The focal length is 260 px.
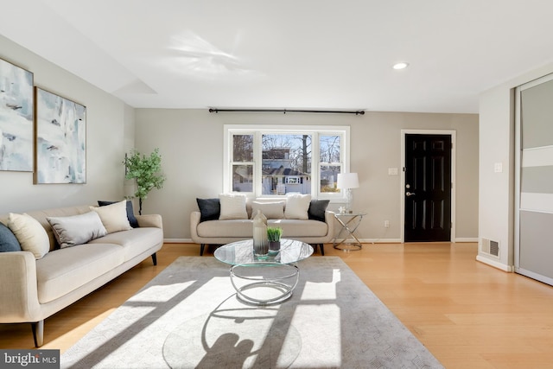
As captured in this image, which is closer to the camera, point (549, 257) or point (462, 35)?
point (462, 35)

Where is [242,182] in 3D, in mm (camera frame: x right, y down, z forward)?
(-658, -33, 5086)

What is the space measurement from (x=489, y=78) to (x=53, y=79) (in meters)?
5.36

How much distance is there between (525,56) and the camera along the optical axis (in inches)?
113

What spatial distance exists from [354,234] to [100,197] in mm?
4358

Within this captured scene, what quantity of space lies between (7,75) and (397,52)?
3.82 meters

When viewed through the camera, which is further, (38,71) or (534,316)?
(38,71)

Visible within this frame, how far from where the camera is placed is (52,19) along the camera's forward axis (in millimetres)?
2463

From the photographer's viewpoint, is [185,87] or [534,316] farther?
[185,87]

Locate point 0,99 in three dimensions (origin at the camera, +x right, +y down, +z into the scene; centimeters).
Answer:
(-251, -77, 240)

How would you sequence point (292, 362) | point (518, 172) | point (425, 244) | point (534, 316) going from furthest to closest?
1. point (425, 244)
2. point (518, 172)
3. point (534, 316)
4. point (292, 362)

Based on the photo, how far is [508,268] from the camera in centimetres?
346

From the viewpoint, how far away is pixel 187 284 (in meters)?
2.91

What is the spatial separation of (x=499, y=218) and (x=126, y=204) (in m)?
5.11

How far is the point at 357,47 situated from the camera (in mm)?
2705

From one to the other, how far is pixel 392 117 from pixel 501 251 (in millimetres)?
2781

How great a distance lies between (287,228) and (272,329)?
213 cm

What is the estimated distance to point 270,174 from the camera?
5.10 m

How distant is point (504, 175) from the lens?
3.54 metres

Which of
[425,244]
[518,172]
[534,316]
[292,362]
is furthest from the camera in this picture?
[425,244]

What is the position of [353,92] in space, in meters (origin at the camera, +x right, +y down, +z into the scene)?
(1.18, -1.40, 4.04)

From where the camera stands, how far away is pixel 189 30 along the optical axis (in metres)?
2.40

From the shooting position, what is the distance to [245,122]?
496cm
